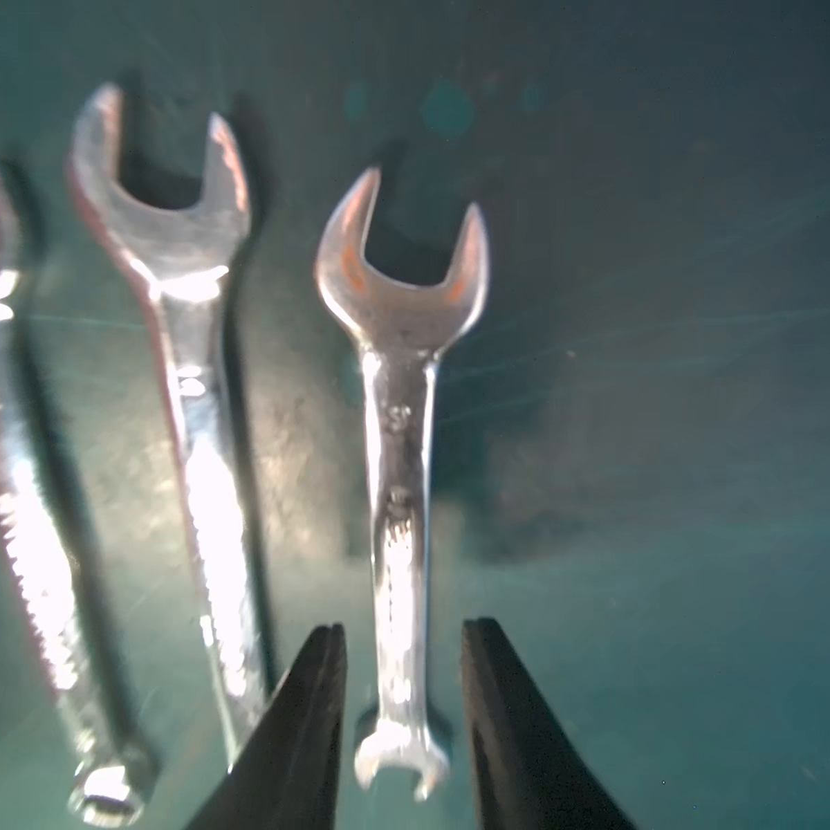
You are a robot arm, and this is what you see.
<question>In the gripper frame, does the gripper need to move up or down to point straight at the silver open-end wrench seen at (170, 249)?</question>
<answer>up</answer>
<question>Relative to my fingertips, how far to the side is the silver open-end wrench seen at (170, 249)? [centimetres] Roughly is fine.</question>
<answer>4 centimetres left</answer>
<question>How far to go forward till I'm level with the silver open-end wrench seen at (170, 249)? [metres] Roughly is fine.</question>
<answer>0.02 metres</answer>
